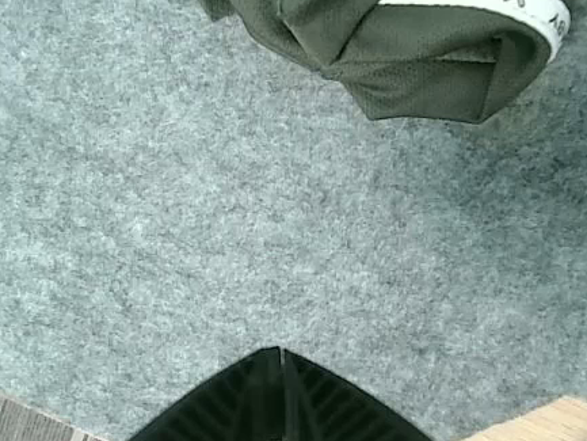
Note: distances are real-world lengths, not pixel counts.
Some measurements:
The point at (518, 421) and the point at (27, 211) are 18 centimeters apart.
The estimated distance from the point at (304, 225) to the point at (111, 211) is 7 centimeters.
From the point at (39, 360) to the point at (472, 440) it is 16 centimeters.
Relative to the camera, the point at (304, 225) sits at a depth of 20 centimeters.
